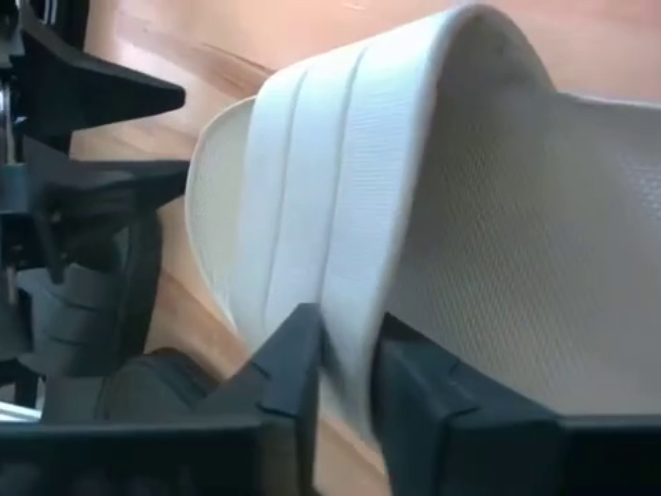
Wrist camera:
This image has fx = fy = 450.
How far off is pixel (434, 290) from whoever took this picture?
14.1 cm
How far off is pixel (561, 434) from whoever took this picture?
3.8 cm
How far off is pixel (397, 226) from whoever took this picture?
8.4 cm
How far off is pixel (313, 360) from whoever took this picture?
7.8 cm
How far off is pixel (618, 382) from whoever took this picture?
12.6 cm
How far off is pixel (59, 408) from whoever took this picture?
31.1 cm
